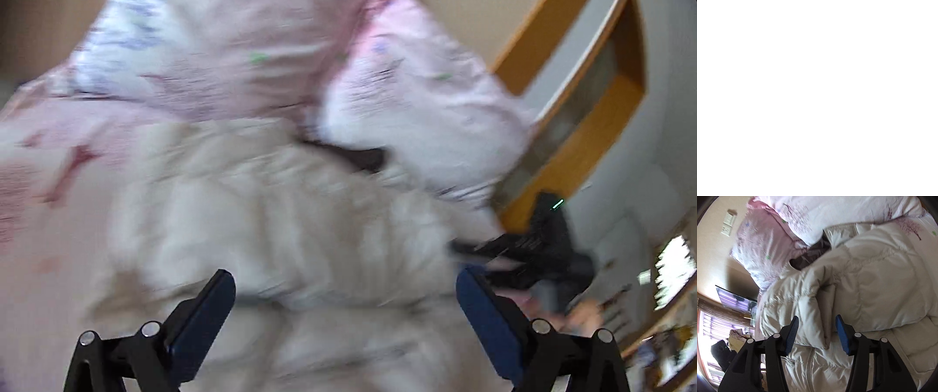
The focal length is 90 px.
- Camera distance of the cream puffer jacket @ (870, 280)? I need it in cm. Tell me briefly.
- Approximately 10.7 cm.
- Camera distance of the point at (776, 223)? I need it in cm. Tell me briefly.
- Approximately 26.0 cm.
- Camera distance of the point at (850, 236)? I need it in cm. Tell me briefly.
- Approximately 18.6 cm.
- Camera distance of the point at (873, 224)? I need it in cm. Tell me briefly.
- Approximately 15.5 cm.
- Camera distance of the point at (826, 310)? I need it in cm. Tell me briefly.
- Approximately 12.2 cm.
- Camera distance of the point at (846, 239)? I need it in cm. Tell me briefly.
- Approximately 19.3 cm.
- Between the point at (778, 253) and the point at (771, 274), what's closest to the camera? Tell me briefly.
- The point at (778, 253) is closer to the camera.
- Can you measure the cream puffer jacket @ (870, 280) to the point at (850, 236)? I need it in cm. Tell me briefly.
- approx 15.0 cm
